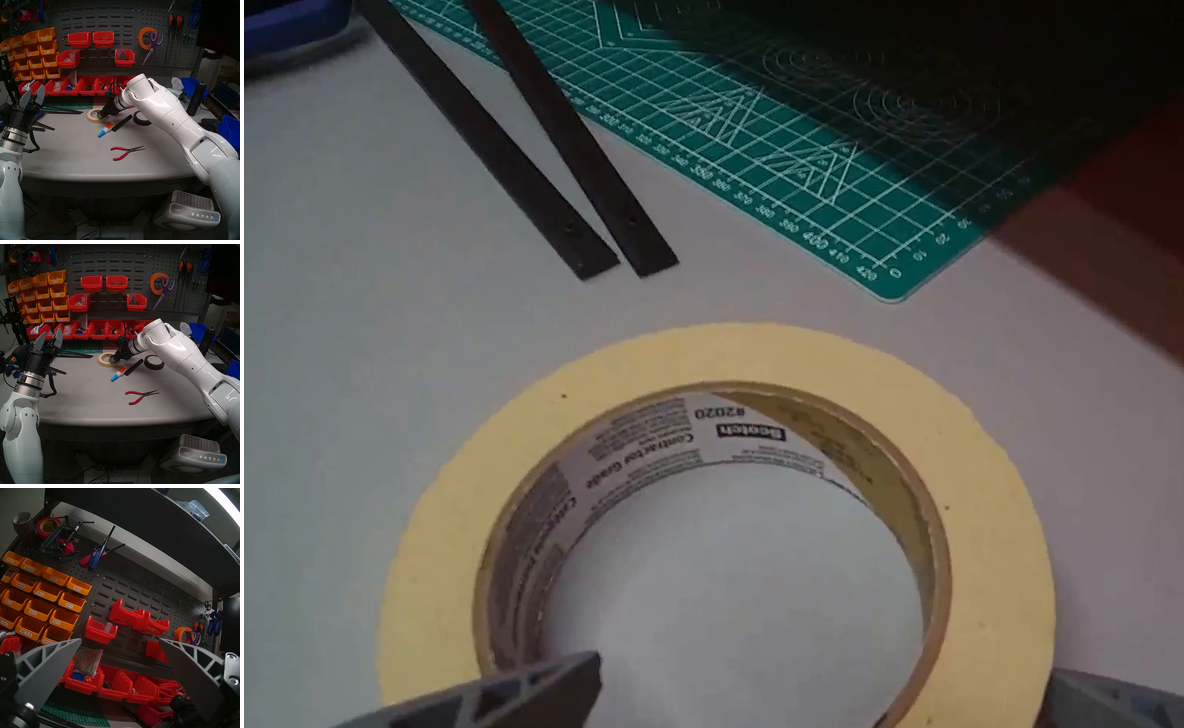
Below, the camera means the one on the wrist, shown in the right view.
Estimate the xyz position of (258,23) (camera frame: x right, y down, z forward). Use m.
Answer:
(-0.204, -0.154, 0.330)

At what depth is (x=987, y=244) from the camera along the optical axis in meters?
0.206

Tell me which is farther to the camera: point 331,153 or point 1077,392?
point 331,153

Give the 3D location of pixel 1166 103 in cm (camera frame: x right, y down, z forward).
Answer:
(15.8, -9.8, 24.7)

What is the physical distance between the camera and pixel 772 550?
0.149 meters

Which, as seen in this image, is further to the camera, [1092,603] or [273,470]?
[273,470]

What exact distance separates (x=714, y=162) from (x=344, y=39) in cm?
23.1

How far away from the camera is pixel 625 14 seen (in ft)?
1.086

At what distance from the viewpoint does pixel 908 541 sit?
136mm

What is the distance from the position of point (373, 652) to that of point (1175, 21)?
362 mm

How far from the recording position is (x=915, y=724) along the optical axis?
0.094 metres

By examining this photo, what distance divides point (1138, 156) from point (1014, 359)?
105 millimetres

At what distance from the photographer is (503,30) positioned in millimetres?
305

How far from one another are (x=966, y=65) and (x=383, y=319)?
21.7 centimetres

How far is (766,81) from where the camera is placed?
10.93 inches

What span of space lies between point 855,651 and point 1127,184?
0.570ft

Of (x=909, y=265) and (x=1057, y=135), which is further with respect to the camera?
(x=1057, y=135)

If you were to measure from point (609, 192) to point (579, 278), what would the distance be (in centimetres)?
3.3

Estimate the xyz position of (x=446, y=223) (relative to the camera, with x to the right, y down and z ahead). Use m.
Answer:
(-0.084, -0.044, 0.243)

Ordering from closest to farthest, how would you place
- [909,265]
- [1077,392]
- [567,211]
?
[1077,392]
[909,265]
[567,211]

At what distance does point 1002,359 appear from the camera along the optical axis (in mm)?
176

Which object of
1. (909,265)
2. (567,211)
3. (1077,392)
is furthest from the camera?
(567,211)

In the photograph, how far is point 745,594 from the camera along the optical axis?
0.143m
